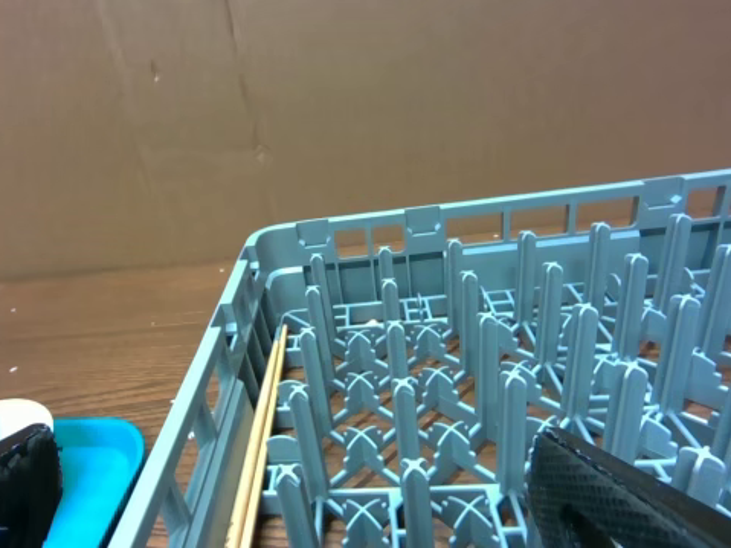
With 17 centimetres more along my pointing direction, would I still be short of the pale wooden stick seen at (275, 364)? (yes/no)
yes
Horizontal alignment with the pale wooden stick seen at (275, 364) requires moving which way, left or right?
left
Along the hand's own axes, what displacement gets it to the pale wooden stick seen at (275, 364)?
1.5 centimetres to the left, 15.0 centimetres down, 24.3 centimetres forward
